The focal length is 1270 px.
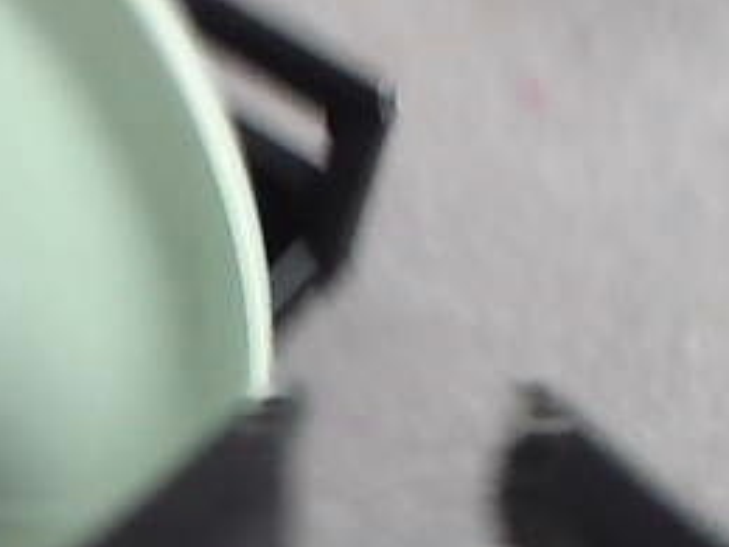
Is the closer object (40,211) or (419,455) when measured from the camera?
(40,211)

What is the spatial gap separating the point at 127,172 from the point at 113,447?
66mm

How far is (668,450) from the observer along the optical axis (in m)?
0.384

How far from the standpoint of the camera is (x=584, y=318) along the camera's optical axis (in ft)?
1.330

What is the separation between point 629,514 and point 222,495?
0.033 metres

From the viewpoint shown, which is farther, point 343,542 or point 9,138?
point 343,542

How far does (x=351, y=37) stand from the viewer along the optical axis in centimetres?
45.7

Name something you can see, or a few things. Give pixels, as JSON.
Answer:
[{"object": "rack", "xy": [312, 152]}]

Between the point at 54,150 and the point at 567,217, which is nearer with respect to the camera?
the point at 54,150

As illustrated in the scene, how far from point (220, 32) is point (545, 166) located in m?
0.138

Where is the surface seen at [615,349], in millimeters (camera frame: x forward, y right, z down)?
(400, 79, 24)

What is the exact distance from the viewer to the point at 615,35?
0.482 meters

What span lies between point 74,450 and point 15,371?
23 mm

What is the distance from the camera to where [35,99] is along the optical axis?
26.9 cm

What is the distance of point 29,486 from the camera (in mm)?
304

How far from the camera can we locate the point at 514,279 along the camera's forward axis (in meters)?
0.410

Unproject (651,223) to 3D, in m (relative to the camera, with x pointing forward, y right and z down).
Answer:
(0.432, 0.098, -0.017)

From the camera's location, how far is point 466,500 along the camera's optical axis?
364 mm
